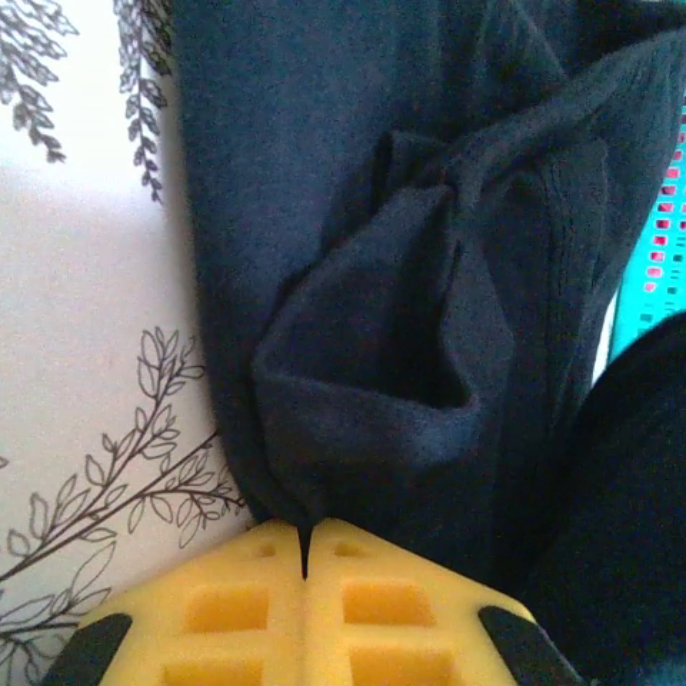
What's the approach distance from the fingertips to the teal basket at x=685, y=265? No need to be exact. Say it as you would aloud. Twenty-seven centimetres.
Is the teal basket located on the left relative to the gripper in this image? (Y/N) N.
